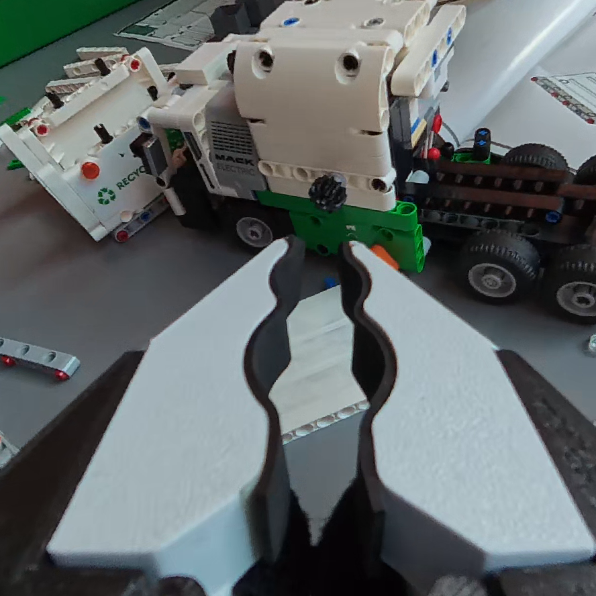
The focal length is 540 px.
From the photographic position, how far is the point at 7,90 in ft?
1.58

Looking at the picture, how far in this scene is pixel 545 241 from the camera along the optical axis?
0.20 metres

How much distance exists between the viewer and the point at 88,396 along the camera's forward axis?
87 mm

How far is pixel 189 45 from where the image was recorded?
1.489 feet

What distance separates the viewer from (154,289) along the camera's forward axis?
0.869 feet

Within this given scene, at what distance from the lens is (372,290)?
11.1 centimetres

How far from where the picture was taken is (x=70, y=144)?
12.74 inches

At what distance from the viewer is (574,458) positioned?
73 mm

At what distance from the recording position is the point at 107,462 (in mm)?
76

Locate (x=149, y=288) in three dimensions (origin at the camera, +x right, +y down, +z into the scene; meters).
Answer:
(-0.071, -0.005, 0.266)
